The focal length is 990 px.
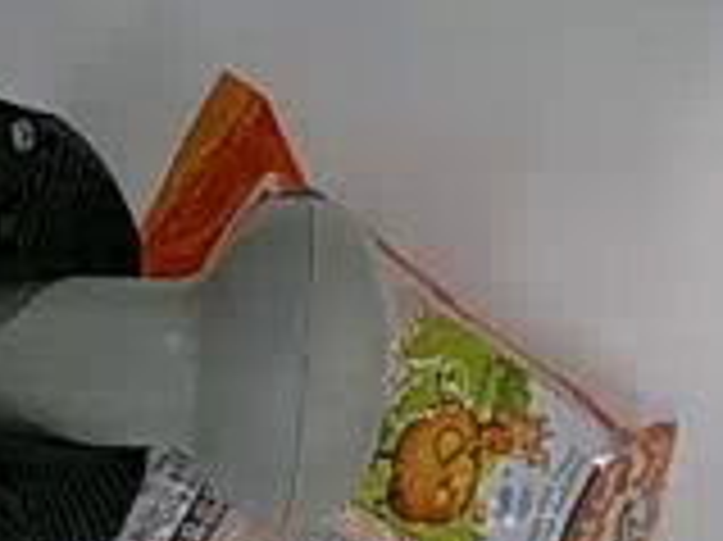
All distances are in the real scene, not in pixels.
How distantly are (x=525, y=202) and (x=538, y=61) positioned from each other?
0.183ft

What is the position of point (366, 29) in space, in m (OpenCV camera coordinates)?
(0.003, -0.086, 0.364)

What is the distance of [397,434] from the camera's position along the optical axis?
0.928 ft

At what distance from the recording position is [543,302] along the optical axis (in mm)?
383

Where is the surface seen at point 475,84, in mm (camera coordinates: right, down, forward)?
(44, -70, 378)

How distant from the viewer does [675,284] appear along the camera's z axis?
0.406m

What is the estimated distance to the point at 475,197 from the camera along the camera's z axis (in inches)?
14.77

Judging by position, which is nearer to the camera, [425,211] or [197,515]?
[197,515]

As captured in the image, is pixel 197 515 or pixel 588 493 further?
pixel 588 493

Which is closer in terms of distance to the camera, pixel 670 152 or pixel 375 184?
pixel 375 184

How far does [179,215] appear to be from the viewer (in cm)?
29.9

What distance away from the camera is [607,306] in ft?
1.292

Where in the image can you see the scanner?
[288,356]

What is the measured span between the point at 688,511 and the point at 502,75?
7.76 inches

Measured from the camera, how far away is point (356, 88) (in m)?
0.361

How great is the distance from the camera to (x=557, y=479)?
0.310 m

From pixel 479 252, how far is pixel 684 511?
0.475ft

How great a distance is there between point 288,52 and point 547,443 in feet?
0.528
